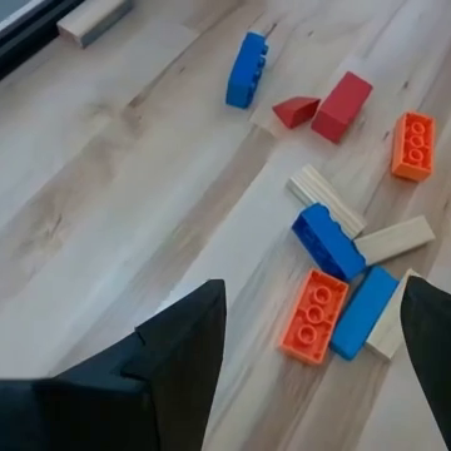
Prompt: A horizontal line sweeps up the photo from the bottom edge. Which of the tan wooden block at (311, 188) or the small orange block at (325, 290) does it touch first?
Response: The small orange block.

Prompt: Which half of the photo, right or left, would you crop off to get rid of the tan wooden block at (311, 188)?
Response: Right.

